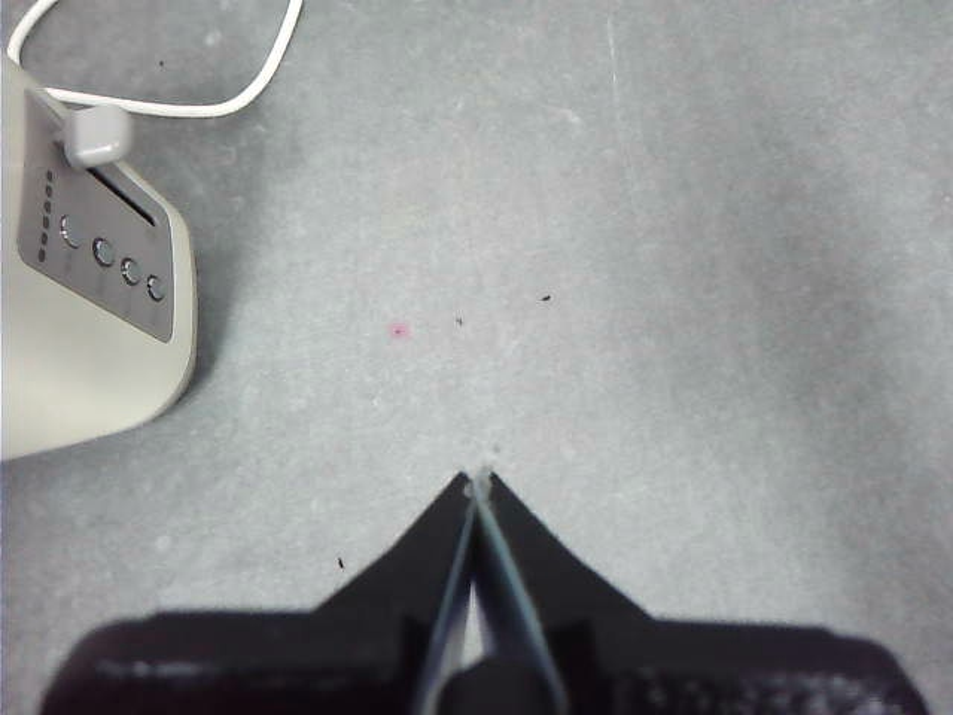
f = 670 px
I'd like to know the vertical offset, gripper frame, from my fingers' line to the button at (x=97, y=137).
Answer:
up: 2.2in
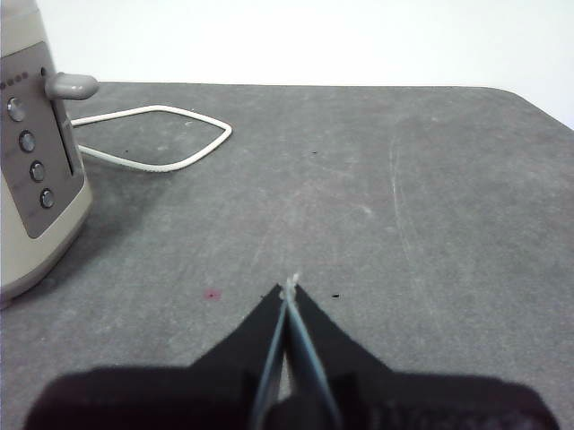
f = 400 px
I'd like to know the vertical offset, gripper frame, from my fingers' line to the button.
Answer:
up: 1.7in
